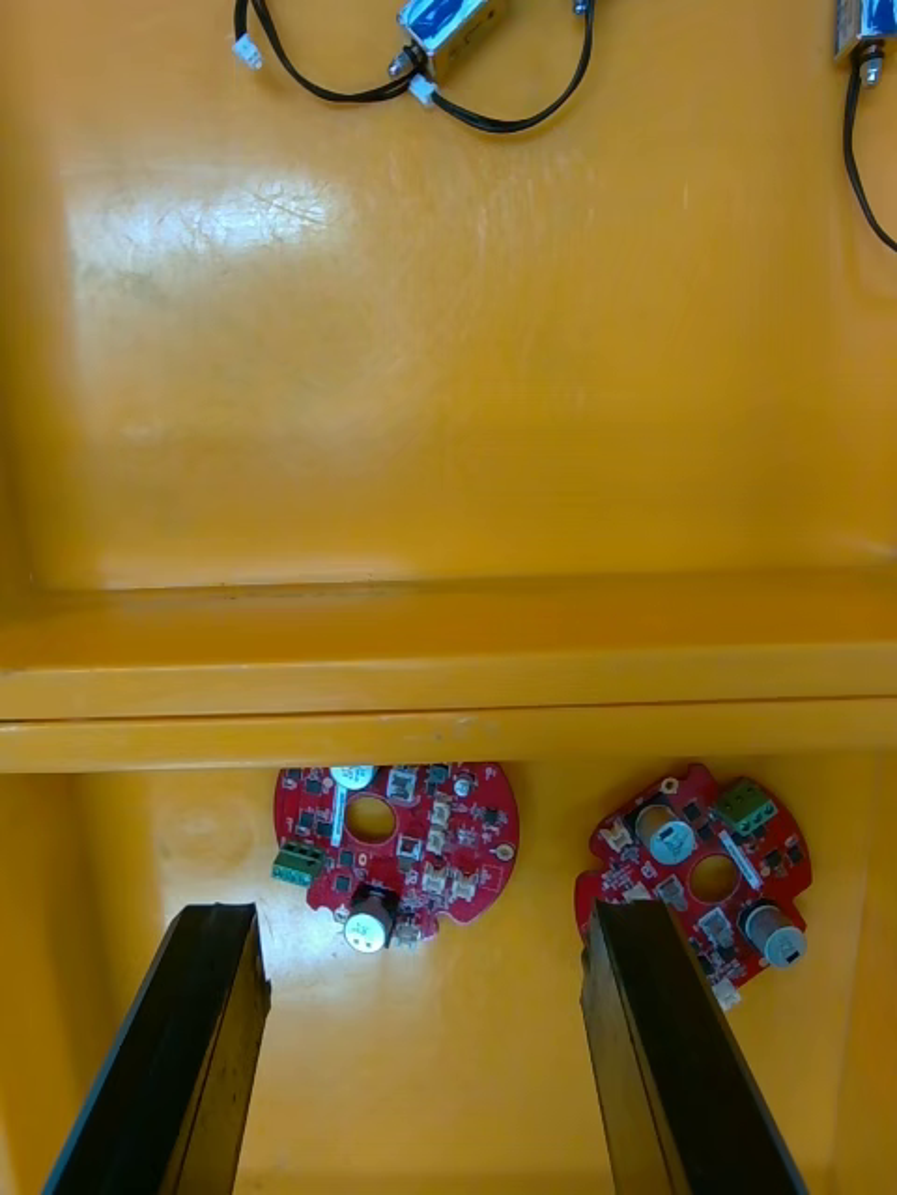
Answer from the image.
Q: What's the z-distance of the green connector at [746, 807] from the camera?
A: around 26.0 centimetres
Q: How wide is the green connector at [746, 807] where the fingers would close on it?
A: around 1.7 centimetres
